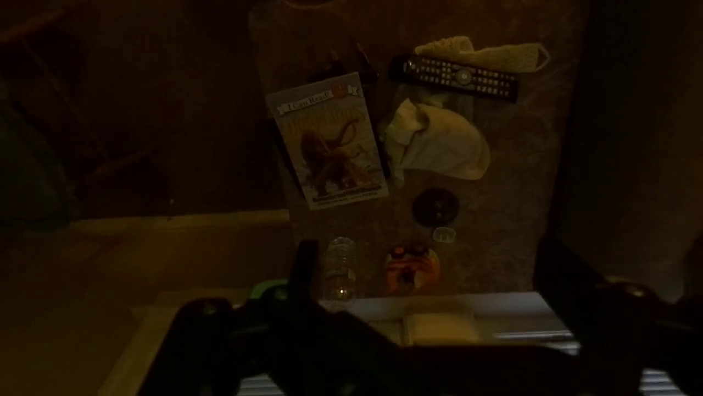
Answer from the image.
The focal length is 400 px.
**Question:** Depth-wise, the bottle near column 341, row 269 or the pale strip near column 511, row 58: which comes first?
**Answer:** pale strip

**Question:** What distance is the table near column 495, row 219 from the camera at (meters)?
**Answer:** 0.828

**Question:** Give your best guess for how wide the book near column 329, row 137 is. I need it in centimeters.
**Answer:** 16.2

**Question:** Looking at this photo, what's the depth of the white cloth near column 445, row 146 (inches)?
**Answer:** 27.1

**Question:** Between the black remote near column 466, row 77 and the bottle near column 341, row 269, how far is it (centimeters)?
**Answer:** 40.2

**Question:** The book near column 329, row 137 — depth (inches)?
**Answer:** 26.7

